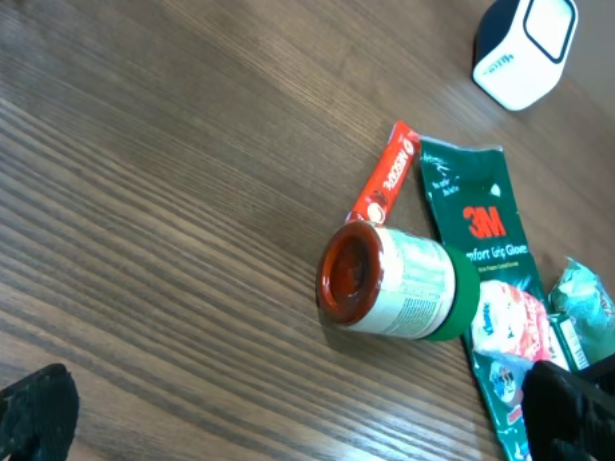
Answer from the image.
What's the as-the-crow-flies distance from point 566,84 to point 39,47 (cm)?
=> 68.6 centimetres
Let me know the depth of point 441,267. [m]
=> 0.259 metres
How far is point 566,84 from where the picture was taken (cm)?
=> 65.0 centimetres
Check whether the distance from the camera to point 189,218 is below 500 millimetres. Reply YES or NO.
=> YES
